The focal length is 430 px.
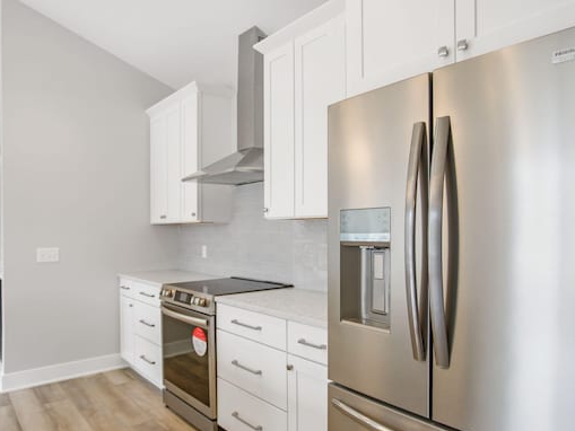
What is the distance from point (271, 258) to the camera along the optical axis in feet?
10.5

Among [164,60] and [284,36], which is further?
[164,60]

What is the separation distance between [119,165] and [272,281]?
2031mm

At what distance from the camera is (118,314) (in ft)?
13.4

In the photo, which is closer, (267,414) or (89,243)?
(267,414)

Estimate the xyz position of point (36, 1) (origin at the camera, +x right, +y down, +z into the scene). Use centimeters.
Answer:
(-207, -177, 359)

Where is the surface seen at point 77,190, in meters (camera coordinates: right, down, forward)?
(-1.90, -0.23, 3.90)

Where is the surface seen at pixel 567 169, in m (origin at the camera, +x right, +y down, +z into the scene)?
(0.65, -0.11, 0.99)

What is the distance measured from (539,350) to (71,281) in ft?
12.5

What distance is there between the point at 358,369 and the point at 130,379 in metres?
2.93

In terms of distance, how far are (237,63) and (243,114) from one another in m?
0.51

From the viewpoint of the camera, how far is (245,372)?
2.34 m

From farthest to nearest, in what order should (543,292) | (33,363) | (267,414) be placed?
(33,363), (267,414), (543,292)

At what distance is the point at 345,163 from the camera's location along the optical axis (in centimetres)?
156

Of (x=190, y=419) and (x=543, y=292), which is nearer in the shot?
(x=543, y=292)

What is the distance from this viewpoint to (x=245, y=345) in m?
2.34

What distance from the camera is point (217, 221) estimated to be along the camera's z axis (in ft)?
11.8

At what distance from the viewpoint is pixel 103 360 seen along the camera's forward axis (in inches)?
156

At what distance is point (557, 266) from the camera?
3.26ft

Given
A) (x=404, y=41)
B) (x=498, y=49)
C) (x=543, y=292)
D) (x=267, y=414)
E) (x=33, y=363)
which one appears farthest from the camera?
(x=33, y=363)

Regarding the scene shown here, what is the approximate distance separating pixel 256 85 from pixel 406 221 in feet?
6.51

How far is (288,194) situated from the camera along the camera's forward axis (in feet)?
8.05

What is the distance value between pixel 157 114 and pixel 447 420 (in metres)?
3.72
